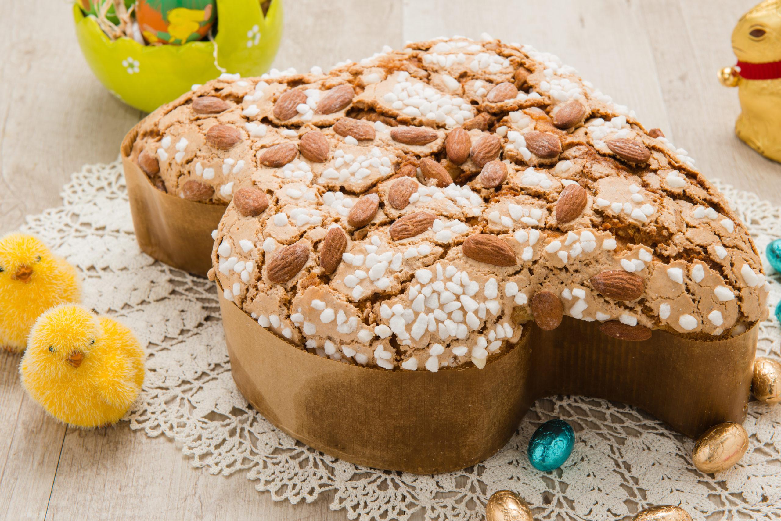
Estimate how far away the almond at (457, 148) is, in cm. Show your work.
Opposite edges: (458, 126), (458, 165)
Real span ~ 1.8 cm
Span in the image = 165 - 126 = 39 px
Focal length ~ 1520 px
Depth = focal length * real span / span in the image = 1520 * 1.8 / 39 = 70.2 cm
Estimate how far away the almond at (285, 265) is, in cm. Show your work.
Opposite edges: (303, 245), (270, 281)
Real span ~ 2.1 cm
Span in the image = sqrt((303 - 270)**2 + (281 - 245)**2) = 49 px
Depth = focal length * real span / span in the image = 1520 * 2.1 / 49 = 65.1 cm
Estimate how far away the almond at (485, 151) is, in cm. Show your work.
Opposite edges: (471, 159), (500, 139)
Real span ~ 1.6 cm
Span in the image = sqrt((500 - 471)**2 + (159 - 139)**2) = 35 px
Depth = focal length * real span / span in the image = 1520 * 1.6 / 35 = 69.5 cm
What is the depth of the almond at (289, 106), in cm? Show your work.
Opposite edges: (299, 89), (277, 118)
Real span ~ 1.8 cm
Span in the image = sqrt((299 - 277)**2 + (118 - 89)**2) = 36 px
Depth = focal length * real span / span in the image = 1520 * 1.8 / 36 = 76.0 cm
